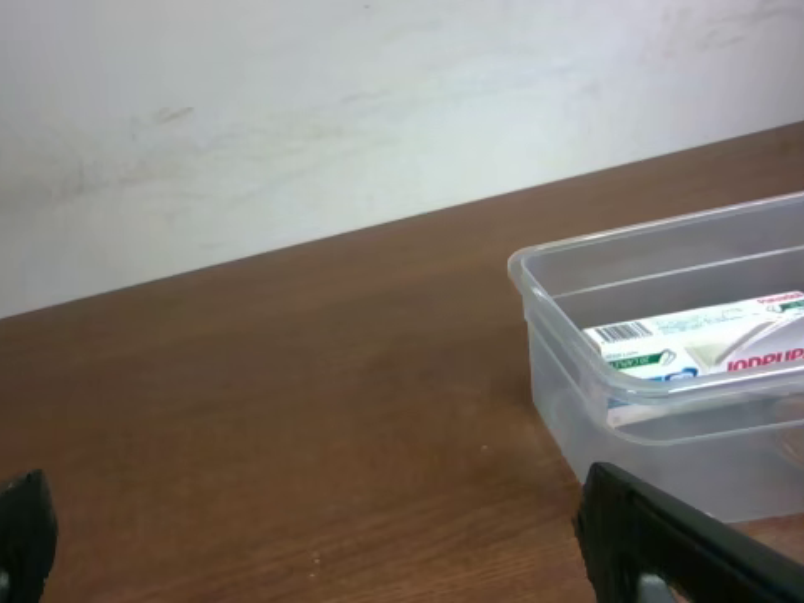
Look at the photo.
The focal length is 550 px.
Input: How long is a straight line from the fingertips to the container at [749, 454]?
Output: About 21.8 centimetres straight-line.
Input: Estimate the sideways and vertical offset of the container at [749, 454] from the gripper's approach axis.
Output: Move 17.6 centimetres right and 8.1 centimetres down.
